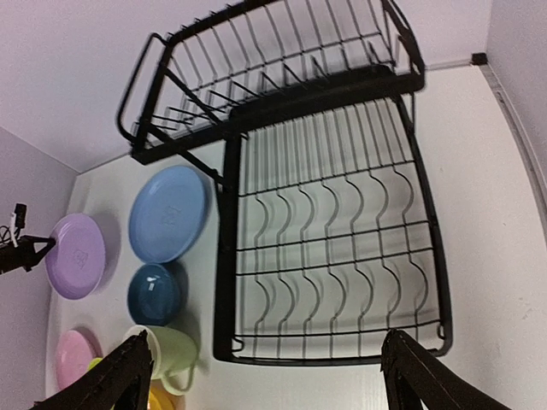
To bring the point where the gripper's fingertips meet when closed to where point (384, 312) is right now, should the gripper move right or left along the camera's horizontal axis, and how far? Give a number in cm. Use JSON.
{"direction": "right", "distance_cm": 14.4}

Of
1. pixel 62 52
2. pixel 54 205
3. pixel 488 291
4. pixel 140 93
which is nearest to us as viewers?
pixel 488 291

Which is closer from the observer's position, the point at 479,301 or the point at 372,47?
the point at 479,301

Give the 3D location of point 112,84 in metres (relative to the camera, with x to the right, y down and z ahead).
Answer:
(-0.324, -0.254, 0.520)

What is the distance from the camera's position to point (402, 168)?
37.8 centimetres

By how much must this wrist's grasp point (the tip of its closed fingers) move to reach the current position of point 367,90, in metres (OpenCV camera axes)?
(0.069, -0.131, 0.091)

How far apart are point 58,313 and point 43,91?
22.72 inches

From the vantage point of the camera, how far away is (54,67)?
452mm

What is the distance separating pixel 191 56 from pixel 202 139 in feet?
1.087

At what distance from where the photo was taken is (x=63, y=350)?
570 mm

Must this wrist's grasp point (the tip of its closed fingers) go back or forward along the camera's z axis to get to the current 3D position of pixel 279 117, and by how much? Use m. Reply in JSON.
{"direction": "forward", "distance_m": 0.117}

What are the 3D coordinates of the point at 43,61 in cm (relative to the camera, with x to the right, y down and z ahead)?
(-45.9, -29.6, 42.8)

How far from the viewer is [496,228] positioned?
1.019 ft

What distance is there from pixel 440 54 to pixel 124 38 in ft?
1.885

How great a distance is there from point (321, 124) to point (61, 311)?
78.6 centimetres

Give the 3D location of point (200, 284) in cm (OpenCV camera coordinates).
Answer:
(-11.2, 13.3, 47.1)

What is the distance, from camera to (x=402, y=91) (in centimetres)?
18.0

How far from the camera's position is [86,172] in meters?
0.798

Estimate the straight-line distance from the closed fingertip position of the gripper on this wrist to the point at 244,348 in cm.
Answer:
34.2

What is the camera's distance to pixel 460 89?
1.307 ft

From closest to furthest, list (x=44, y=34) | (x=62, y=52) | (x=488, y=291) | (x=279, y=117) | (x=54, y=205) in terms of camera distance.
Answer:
(x=279, y=117)
(x=488, y=291)
(x=44, y=34)
(x=62, y=52)
(x=54, y=205)

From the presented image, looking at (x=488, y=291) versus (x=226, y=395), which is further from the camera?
(x=226, y=395)

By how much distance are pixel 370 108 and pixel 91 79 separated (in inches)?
21.69

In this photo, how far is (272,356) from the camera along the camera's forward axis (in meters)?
0.367

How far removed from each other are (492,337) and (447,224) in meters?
0.165

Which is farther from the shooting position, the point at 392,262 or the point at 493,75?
the point at 493,75

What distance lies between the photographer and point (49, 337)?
2.028ft
